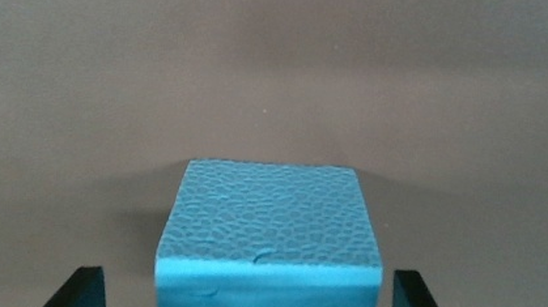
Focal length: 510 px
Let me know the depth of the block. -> about 12.8 centimeters
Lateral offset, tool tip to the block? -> right 0.7 centimeters
